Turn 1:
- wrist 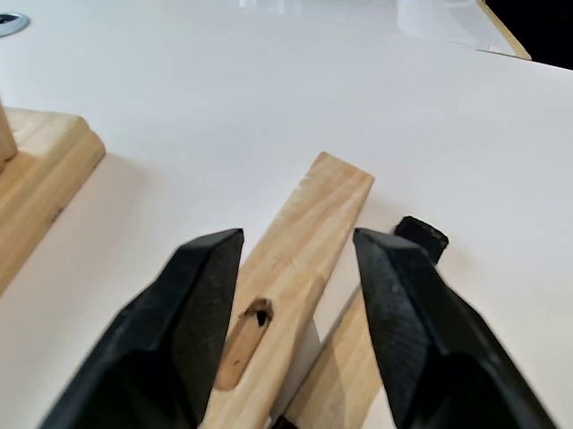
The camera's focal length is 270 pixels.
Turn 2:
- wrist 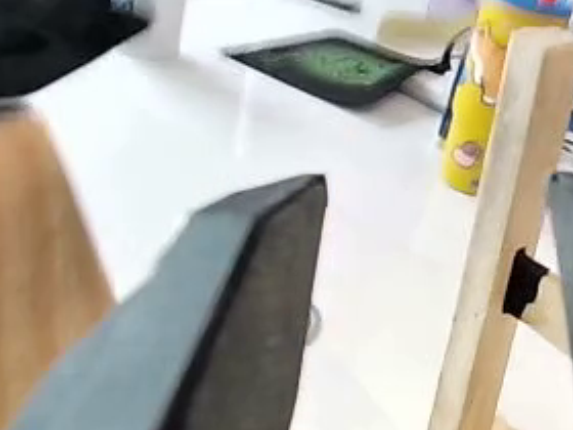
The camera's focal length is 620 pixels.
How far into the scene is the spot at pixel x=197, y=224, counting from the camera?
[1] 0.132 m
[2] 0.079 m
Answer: [2]
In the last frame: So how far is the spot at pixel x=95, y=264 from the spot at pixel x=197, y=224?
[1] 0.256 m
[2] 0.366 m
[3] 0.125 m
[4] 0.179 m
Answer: [3]
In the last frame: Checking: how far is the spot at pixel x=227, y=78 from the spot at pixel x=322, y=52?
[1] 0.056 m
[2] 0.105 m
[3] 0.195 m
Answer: [3]
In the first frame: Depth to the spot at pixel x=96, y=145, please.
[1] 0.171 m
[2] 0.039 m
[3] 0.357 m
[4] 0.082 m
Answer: [1]
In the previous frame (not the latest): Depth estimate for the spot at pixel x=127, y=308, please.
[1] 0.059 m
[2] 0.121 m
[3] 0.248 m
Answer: [1]
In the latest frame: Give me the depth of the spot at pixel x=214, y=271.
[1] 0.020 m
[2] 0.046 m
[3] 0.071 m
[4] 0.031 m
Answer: [3]
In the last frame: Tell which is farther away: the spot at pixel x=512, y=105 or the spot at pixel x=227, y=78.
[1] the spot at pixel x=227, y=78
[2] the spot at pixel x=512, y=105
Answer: [1]
